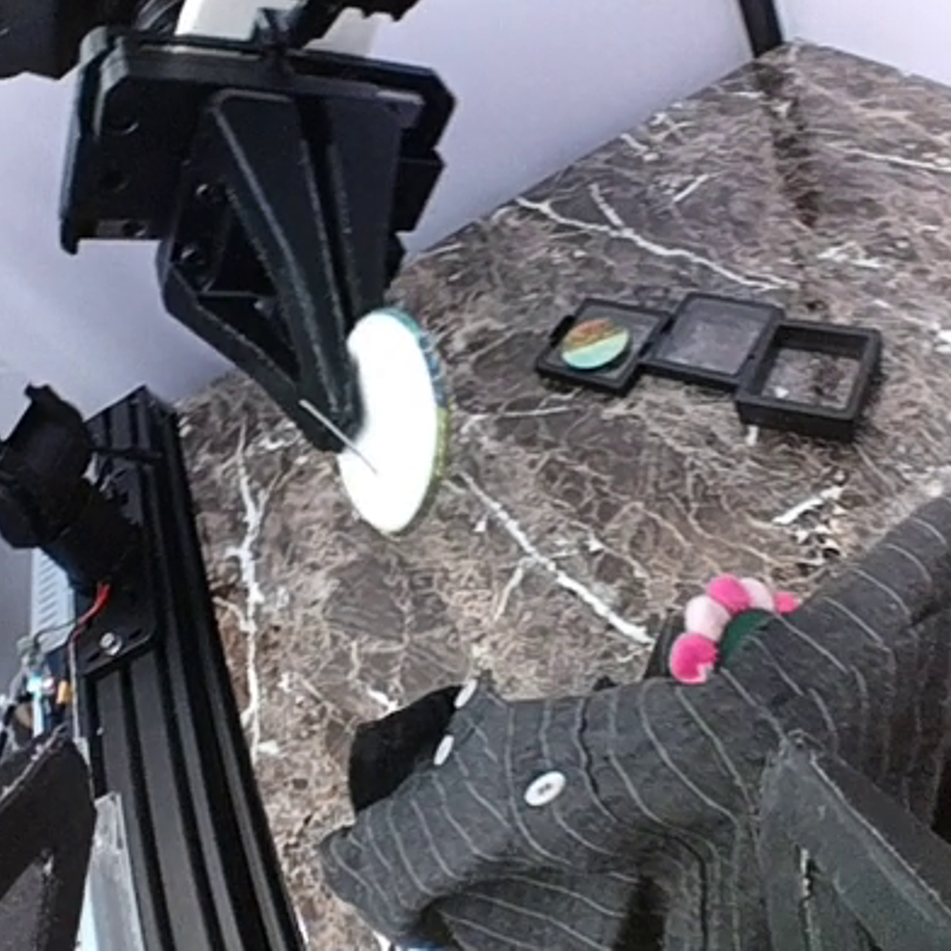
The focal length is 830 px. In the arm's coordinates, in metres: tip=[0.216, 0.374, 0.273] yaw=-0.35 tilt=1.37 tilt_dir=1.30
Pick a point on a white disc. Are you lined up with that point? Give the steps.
White disc: pixel (391, 467)
Where the gripper would land if lowered vertically: below the picture
Offset right in the picture ≈ -0.011 m
Offset up in the picture ≈ 0.071 m
Picture right, in the arm's axes = (cos(yaw), sin(yaw)) = (cos(-0.35), sin(-0.35)) = (0.939, -0.343)
Picture up, in the arm's axes = (-sin(yaw), cos(yaw)) = (0.343, 0.939)
Move = offset right × picture right + offset up × picture up = -0.011 × (0.939, -0.343) + 0.071 × (0.343, 0.939) = (0.014, 0.070) m
Target = tip + move = (0.216, 0.374) + (0.014, 0.070) = (0.230, 0.444) m
Distance to move = √(0.014² + 0.070²) = 0.071 m
Lined up (within 0.02 m)? 0.071 ≥ 0.02, so no
